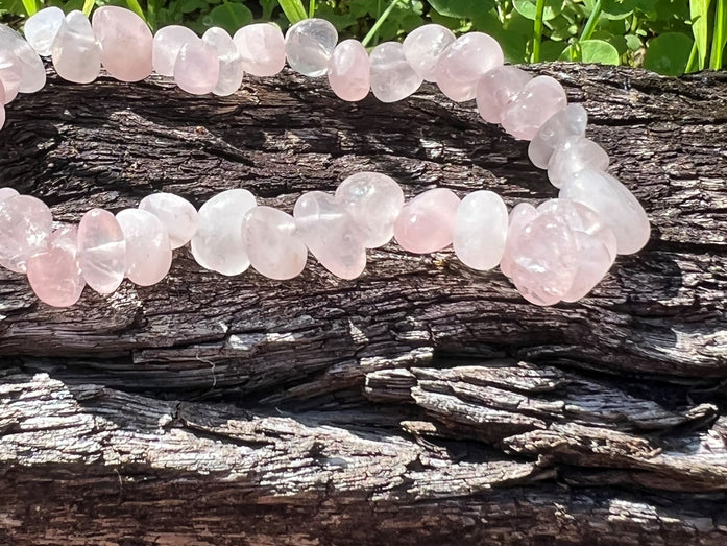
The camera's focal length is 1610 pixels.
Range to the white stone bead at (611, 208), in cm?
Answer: Approximately 16.4 cm
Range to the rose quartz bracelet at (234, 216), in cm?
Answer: Approximately 16.6 cm
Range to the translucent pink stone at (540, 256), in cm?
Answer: Approximately 16.0 cm
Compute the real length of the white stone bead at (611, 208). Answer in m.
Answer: Approximately 0.010 m
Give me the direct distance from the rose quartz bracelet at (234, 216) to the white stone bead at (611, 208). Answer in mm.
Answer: Approximately 39 mm
